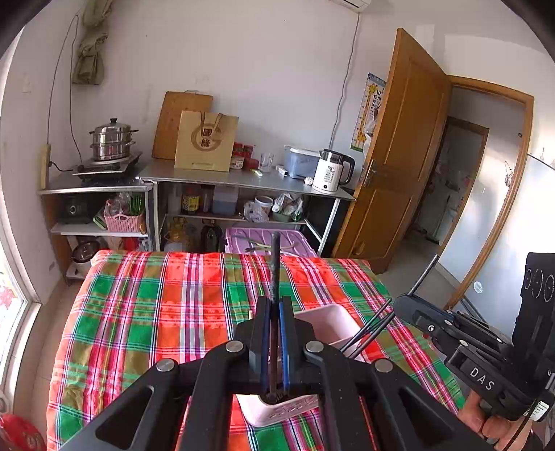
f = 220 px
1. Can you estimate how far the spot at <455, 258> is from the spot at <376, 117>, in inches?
About 84.3 inches, straight-line.
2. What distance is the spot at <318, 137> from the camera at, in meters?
Approximately 1.529 meters.
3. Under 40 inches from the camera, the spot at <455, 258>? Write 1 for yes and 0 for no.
0
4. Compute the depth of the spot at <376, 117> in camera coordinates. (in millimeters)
The camera is 1207 millimeters from the spot at <376, 117>.
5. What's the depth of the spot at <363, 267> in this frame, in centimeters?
65.8 centimeters from the camera.
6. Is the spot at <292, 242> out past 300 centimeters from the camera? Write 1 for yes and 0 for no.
0
